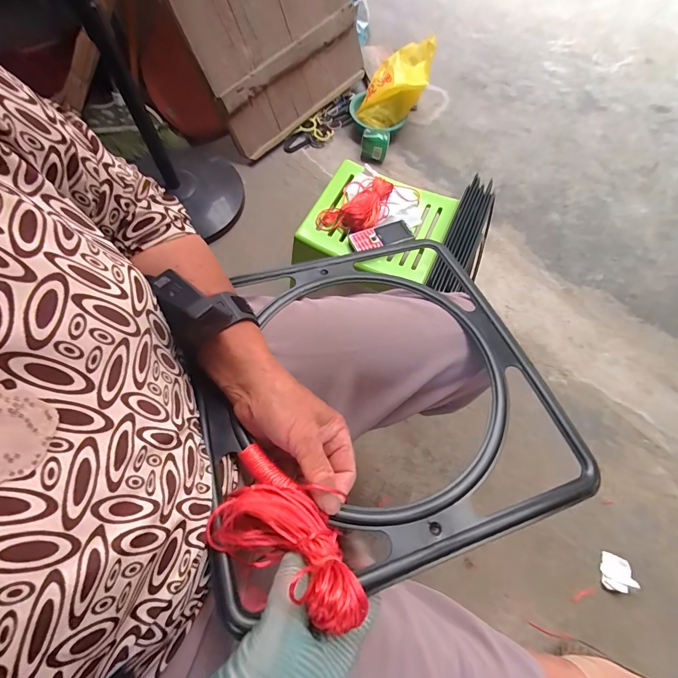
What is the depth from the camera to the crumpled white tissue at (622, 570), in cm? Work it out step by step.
Opposite edges: (615, 554), (615, 592)
Physical size parallel to the image plane ≈ 7.7 cm
Apparent size = 592 - 554 = 38 px
Focal length ≈ 350 px
Distance from the camera = focal length * physical size / apparent size = 350 * 7.7 / 38 = 70.9 cm
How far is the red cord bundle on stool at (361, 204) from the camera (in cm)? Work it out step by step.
Opposite edges: (316, 218), (418, 197)
Physical size parallel to the image plane ≈ 22.2 cm
Apparent size = sqrt((418 - 316)^2 + (218 - 197)^2) = 104 px
Distance from the camera = focal length * physical size / apparent size = 350 * 22.2 / 104 = 74.7 cm
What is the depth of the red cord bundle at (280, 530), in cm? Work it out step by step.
Opposite edges: (222, 502), (366, 617)
Physical size parallel to the image plane ≈ 13.1 cm
Apparent size = sqrt((366 - 222)^2 + (617 - 502)^2) = 184 px
Distance from the camera = focal length * physical size / apparent size = 350 * 13.1 / 184 = 24.9 cm
